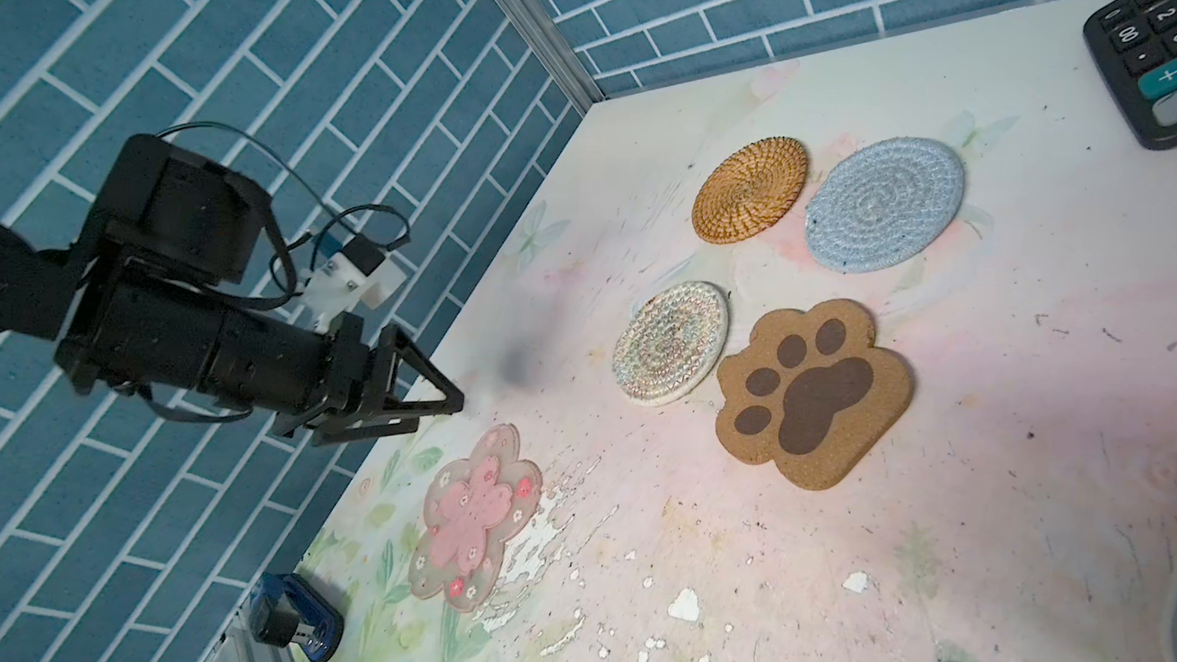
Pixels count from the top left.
Edge to edge, the brown paw coaster at (x=817, y=391) spans 115 mm.
To grasp the scuffed disc at (x=667, y=349), the gripper must open about 107 mm.
Measured from the camera, the brown paw coaster at (x=817, y=391) is 326 mm away.
The depth of the scuffed disc at (x=667, y=349) is 420 mm.
